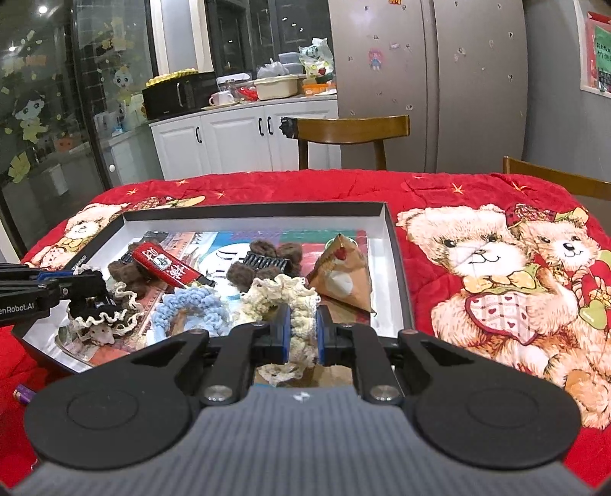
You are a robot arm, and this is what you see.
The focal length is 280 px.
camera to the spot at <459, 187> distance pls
Around 35.7 cm.
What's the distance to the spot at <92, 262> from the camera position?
I'd estimate 26.4 cm.
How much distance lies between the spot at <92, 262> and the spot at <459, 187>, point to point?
The distance is about 48.8 cm.
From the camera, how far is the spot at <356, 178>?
42.3 cm from the camera.
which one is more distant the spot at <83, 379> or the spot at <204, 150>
I think the spot at <204, 150>.
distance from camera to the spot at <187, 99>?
Maybe 158.8 cm.
